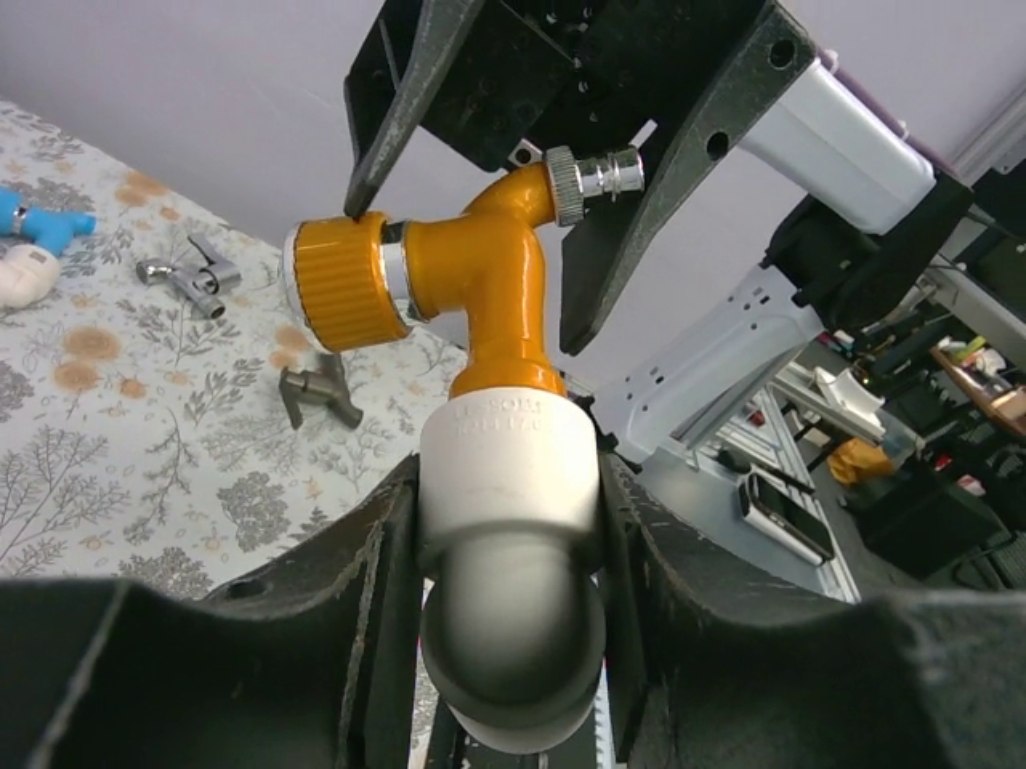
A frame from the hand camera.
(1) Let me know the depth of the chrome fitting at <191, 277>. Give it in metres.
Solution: 0.608 metres
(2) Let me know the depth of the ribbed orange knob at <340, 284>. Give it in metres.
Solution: 0.163 metres
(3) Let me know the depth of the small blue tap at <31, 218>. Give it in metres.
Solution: 0.538 metres
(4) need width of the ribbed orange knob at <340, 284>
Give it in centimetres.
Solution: 2.7 centimetres
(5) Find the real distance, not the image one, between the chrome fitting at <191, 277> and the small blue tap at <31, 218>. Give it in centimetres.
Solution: 13.1 centimetres
